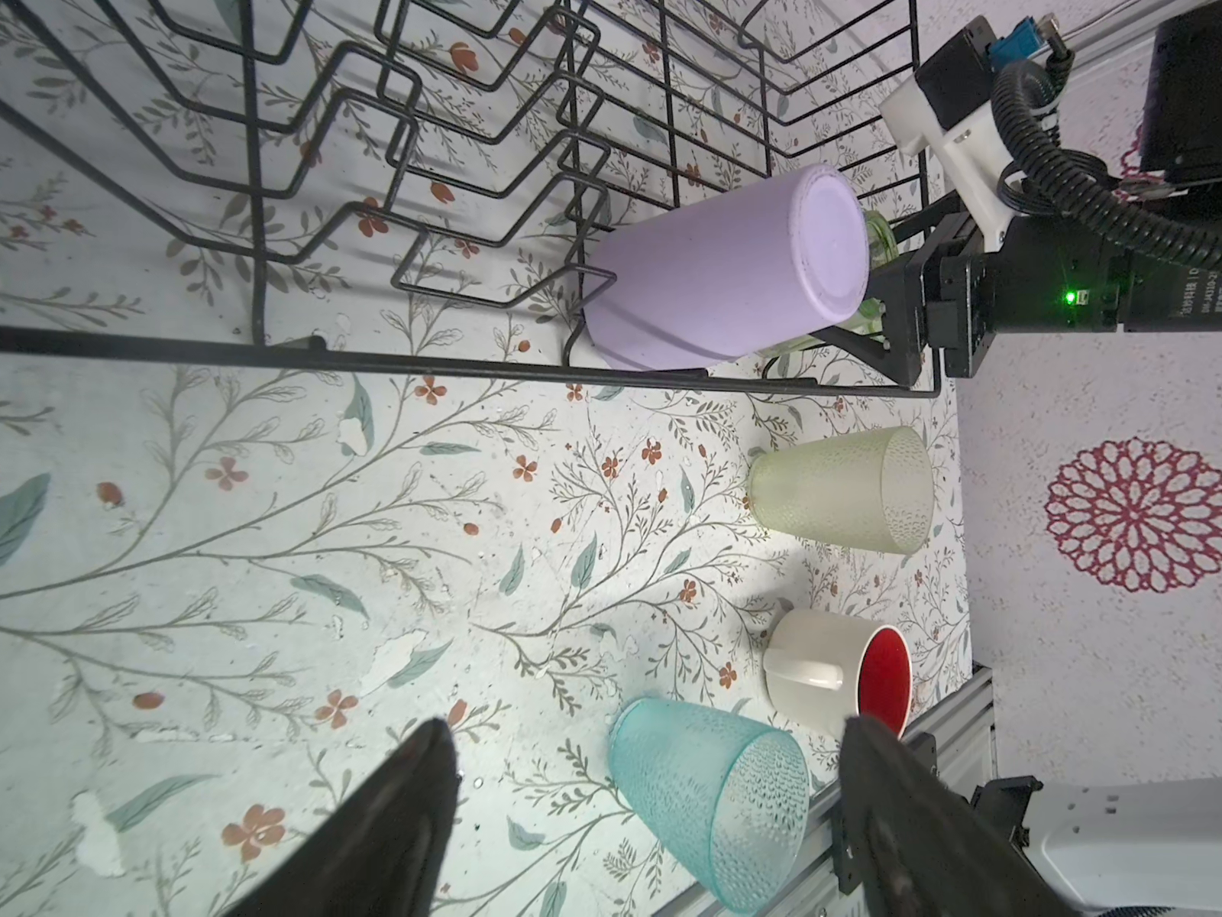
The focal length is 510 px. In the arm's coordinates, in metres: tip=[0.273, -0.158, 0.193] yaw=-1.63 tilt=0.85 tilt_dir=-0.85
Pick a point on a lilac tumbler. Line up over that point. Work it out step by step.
Lilac tumbler: pixel (736, 272)
Going straight down, the gripper lands at: (394, 602)
Offset right in the picture ≈ 0.099 m
Offset up in the picture ≈ 0.134 m
Picture right, in the arm's axes = (cos(yaw), sin(yaw)) = (cos(-1.63), sin(-1.63)) = (-0.059, -0.998)
Picture up, in the arm's axes = (-sin(yaw), cos(yaw)) = (0.998, -0.059)
Move = offset right × picture right + offset up × picture up = 0.099 × (-0.059, -0.998) + 0.134 × (0.998, -0.059) = (0.128, -0.107) m
Target = tip + move = (0.273, -0.158) + (0.128, -0.107) = (0.401, -0.265) m
Distance to move = √(0.128² + (-0.107)²) = 0.167 m
Already lined up (within 0.02 m)? 0.167 ≥ 0.02, so no
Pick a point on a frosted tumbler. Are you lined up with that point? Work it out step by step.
Frosted tumbler: pixel (711, 775)
Going straight down, the gripper lands at: (394, 602)
Offset right in the picture ≈ 0.120 m
Offset up in the picture ≈ -0.078 m
Picture right, in the arm's axes = (cos(yaw), sin(yaw)) = (cos(-1.63), sin(-1.63)) = (-0.059, -0.998)
Picture up, in the arm's axes = (-sin(yaw), cos(yaw)) = (0.998, -0.059)
Move = offset right × picture right + offset up × picture up = 0.120 × (-0.059, -0.998) + (-0.078) × (0.998, -0.059) = (-0.085, -0.115) m
Target = tip + move = (0.273, -0.158) + (-0.085, -0.115) = (0.188, -0.273) m
Distance to move = √((-0.085)² + (-0.115)²) = 0.143 m
Lined up (within 0.02 m)? 0.143 ≥ 0.02, so no
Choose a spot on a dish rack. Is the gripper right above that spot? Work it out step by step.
Dish rack: pixel (645, 87)
Going straight down, the gripper lands at: (394, 602)
Offset right in the picture ≈ 0.150 m
Offset up in the picture ≈ 0.316 m
Picture right, in the arm's axes = (cos(yaw), sin(yaw)) = (cos(-1.63), sin(-1.63)) = (-0.059, -0.998)
Picture up, in the arm's axes = (-sin(yaw), cos(yaw)) = (0.998, -0.059)
Move = offset right × picture right + offset up × picture up = 0.150 × (-0.059, -0.998) + 0.316 × (0.998, -0.059) = (0.307, -0.168) m
Target = tip + move = (0.273, -0.158) + (0.307, -0.168) = (0.580, -0.326) m
Distance to move = √(0.307² + (-0.168)²) = 0.350 m
Lined up (within 0.02 m)? 0.350 ≥ 0.02, so no
